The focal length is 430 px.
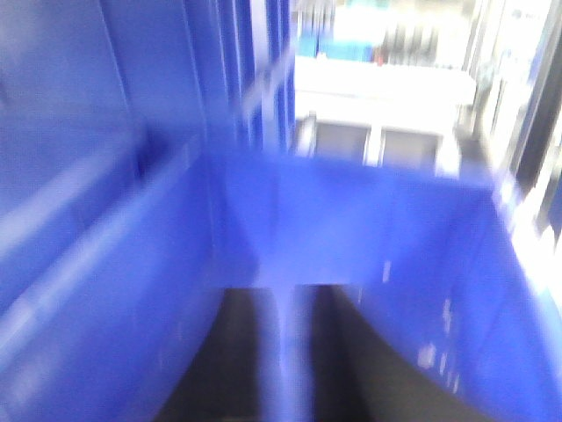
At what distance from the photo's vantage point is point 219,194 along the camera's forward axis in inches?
21.06

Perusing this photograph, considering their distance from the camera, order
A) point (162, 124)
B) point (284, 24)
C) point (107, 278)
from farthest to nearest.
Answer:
point (284, 24) → point (162, 124) → point (107, 278)

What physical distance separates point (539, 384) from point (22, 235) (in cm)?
39.5

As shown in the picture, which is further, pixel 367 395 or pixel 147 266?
pixel 147 266

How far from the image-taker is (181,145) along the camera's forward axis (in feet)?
1.73

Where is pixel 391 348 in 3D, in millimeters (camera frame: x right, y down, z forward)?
(21, 29, 83)

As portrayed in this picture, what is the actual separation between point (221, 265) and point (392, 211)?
0.771 feet

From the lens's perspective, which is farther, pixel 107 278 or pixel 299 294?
pixel 299 294

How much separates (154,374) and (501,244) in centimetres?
35.8

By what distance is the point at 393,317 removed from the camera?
52.9 cm

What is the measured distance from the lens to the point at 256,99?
583 mm

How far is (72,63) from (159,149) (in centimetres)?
13.8

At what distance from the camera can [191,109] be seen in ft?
1.66

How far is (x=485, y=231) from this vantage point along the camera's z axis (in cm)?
44.6

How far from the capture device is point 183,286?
1.629 ft

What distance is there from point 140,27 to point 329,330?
0.47m

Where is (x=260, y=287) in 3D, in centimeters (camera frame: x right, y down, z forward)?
(-2.6, 11.8, 55.8)

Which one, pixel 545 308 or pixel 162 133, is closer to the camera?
pixel 545 308

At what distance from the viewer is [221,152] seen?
51.9 cm

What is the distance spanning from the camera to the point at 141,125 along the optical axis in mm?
531

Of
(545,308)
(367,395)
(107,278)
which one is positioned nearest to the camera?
(367,395)

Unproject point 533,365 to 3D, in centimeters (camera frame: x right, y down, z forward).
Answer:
(17.3, 11.6, 30.1)

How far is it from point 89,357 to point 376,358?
12.47 inches
